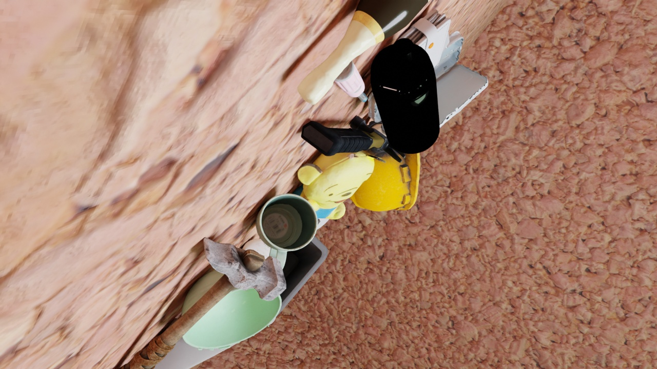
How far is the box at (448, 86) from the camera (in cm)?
83.3
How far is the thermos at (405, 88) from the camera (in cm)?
66.8
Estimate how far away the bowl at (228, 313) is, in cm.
71.6
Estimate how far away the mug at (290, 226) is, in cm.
71.0
